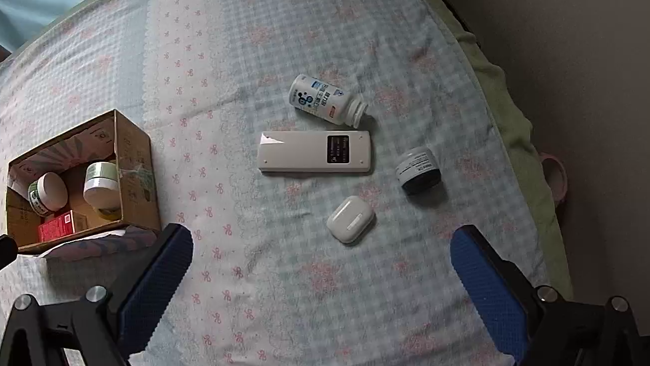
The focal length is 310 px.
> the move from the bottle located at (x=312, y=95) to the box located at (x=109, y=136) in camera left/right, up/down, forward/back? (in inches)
left 12.7, down 2.1 and back 0.4
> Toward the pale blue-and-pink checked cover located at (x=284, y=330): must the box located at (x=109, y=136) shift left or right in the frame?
right
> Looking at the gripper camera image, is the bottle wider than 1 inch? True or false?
true
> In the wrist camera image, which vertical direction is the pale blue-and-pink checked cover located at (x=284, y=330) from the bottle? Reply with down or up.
down
